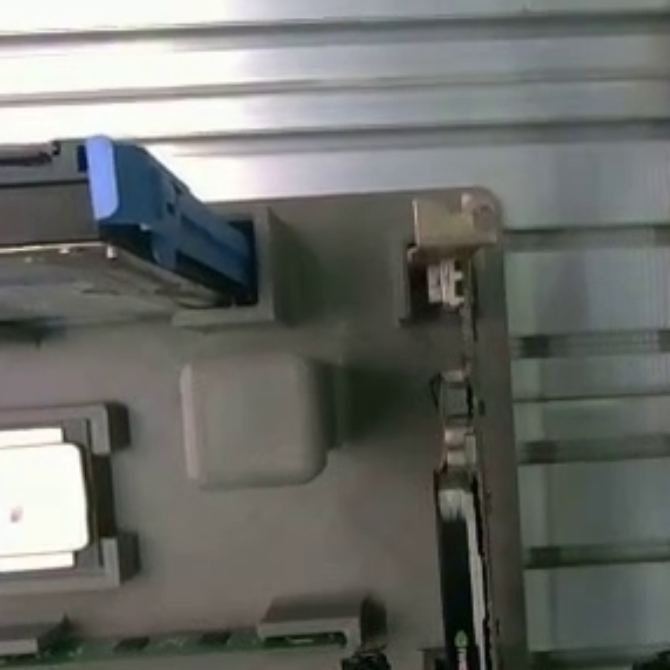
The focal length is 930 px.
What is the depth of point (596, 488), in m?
0.35
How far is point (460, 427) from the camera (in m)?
0.27
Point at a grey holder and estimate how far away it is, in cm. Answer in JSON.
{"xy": [261, 418], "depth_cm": 19.6}
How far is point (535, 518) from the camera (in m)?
0.35
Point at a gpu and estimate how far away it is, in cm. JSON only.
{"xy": [455, 535], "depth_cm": 26.5}
